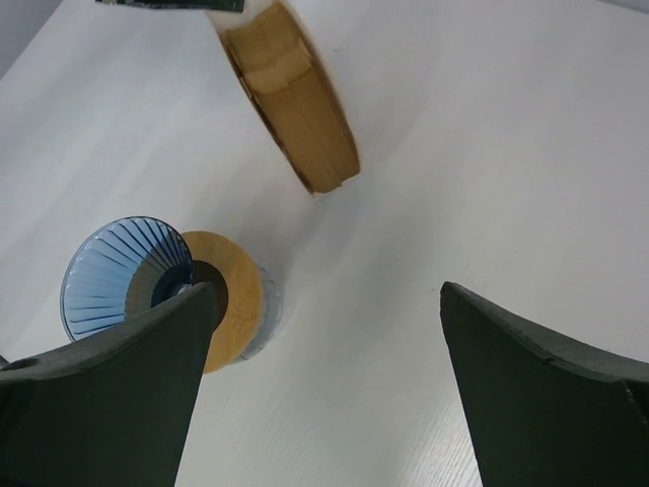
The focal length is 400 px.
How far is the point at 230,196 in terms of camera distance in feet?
1.543

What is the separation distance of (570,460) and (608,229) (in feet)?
1.286

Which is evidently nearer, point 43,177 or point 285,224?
point 285,224

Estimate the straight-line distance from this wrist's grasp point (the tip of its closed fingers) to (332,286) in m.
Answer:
0.270

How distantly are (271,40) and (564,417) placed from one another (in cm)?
31.5

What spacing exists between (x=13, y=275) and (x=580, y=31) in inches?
29.27

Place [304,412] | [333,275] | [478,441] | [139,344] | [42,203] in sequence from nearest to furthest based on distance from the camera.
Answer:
[139,344] < [478,441] < [304,412] < [333,275] < [42,203]

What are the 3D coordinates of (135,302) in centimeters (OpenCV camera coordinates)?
(-14.8, 4.3, 30.2)

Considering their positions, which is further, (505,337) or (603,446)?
(505,337)

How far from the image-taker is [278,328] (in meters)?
0.416

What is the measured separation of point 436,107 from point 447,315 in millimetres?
373

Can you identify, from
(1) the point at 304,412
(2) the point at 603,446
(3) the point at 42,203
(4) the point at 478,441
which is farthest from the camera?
(3) the point at 42,203

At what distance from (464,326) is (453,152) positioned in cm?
35.0

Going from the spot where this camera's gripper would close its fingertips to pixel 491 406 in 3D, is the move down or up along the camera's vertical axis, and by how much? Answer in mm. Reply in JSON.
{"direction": "down", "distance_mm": 25}

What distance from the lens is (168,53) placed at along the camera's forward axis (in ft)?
1.816

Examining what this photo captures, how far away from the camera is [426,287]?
401 millimetres

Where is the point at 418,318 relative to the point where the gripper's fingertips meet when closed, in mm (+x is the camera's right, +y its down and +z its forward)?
(90, 54, 244)

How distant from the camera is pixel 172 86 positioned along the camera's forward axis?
53.5 centimetres

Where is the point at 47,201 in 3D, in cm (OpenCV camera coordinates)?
(-37.3, -5.9, 51.9)

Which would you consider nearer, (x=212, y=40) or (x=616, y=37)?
(x=616, y=37)

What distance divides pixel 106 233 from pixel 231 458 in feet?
0.839

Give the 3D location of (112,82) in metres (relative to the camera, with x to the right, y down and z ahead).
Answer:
(-0.308, -0.232, 0.558)

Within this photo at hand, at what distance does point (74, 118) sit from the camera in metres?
0.551

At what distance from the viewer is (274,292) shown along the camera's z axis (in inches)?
16.41

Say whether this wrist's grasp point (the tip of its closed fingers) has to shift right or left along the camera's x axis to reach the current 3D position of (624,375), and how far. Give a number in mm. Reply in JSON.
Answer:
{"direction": "right", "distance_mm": 49}

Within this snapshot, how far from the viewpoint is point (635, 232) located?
0.379 m

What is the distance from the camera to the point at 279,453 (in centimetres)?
38.2
